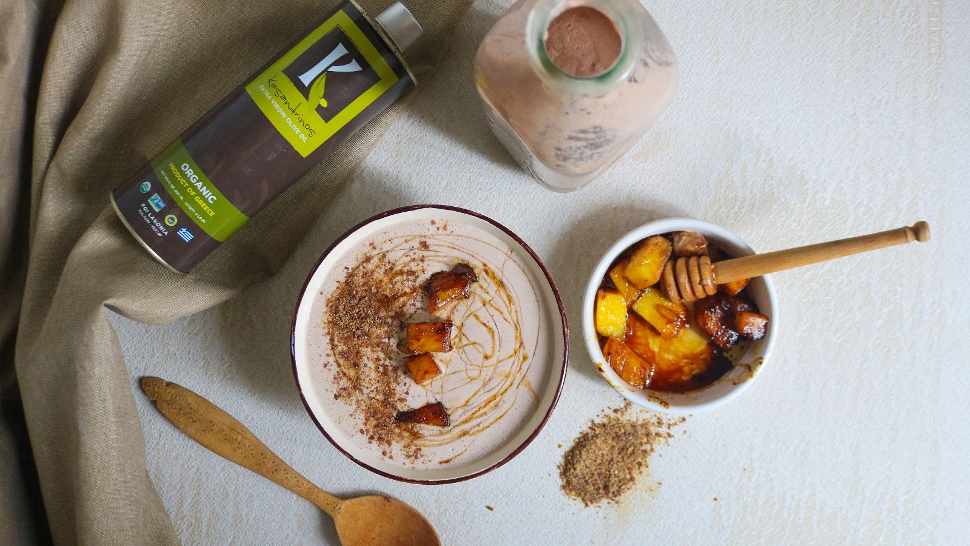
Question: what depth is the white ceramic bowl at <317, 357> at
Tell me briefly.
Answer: Looks like 43.4 cm.

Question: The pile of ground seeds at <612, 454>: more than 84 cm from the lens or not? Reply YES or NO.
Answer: NO

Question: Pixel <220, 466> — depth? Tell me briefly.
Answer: It's about 48.4 cm away.

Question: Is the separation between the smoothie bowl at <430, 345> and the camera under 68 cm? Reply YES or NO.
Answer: YES

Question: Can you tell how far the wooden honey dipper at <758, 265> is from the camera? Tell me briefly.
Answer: I'd estimate 41.2 cm.

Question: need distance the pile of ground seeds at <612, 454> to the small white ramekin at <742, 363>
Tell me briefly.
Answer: Just about 9.8 cm.

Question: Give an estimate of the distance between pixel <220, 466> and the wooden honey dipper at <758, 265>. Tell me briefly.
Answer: I get 34.8 cm.

